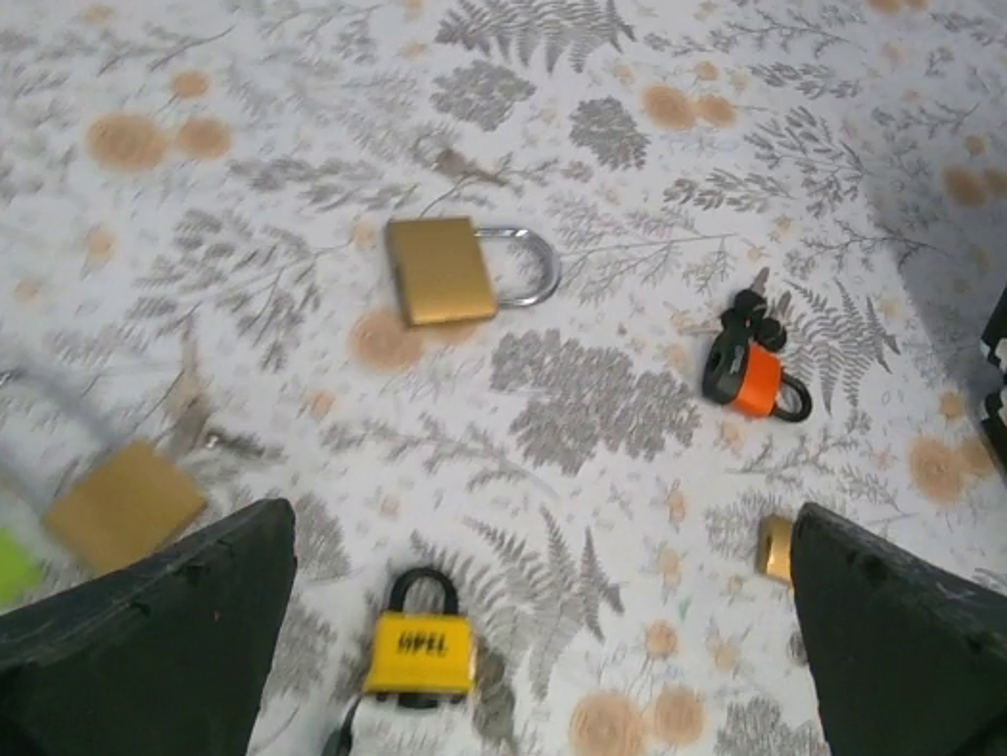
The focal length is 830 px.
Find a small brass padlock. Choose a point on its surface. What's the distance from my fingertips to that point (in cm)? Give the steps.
Where the fingertips would meet: at (536, 518), depth ≈ 14.9 cm
Small brass padlock: at (135, 501), depth ≈ 37.5 cm
Forward = object depth − fingertip depth = 37.5 − 14.9 = 22.6 cm
Right of the fingertips ≈ -18.7 cm
Down from the fingertips ≈ 2.2 cm
Distance = √(forward² + right² + down²) = √(22.6² + (-18.7)² + 2.2²) = 29.4 cm
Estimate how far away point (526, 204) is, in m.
0.524
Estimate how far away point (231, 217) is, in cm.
45.8
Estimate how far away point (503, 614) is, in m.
0.422
